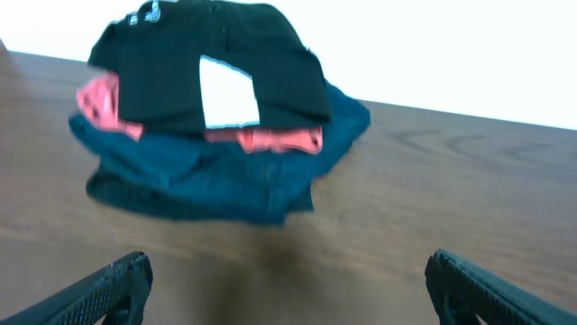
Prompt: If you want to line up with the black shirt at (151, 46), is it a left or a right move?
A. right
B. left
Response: B. left

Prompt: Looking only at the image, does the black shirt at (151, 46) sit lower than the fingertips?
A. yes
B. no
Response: B. no

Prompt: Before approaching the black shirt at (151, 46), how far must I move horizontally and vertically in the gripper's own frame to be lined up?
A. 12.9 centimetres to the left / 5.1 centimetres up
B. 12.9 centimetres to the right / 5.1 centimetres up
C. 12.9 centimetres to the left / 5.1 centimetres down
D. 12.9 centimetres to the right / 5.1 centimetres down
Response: A. 12.9 centimetres to the left / 5.1 centimetres up

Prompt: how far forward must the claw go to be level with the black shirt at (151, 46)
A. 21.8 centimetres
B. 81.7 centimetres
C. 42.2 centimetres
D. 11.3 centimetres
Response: A. 21.8 centimetres

